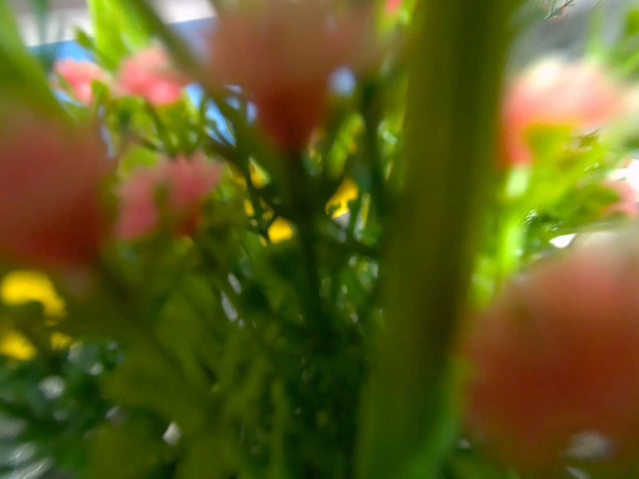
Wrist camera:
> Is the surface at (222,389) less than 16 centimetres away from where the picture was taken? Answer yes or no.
Yes
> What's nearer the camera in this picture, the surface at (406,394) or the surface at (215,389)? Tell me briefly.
The nearer one is the surface at (406,394).
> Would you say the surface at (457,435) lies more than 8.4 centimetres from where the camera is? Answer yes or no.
No
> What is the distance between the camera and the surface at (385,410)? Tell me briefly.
Its depth is about 4.8 centimetres.
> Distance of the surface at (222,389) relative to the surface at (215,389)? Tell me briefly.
About 0.2 centimetres.
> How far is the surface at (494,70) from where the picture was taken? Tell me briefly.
Somewhere near 3.9 centimetres.
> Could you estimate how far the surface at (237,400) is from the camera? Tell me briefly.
The camera is 5.9 centimetres from the surface at (237,400).
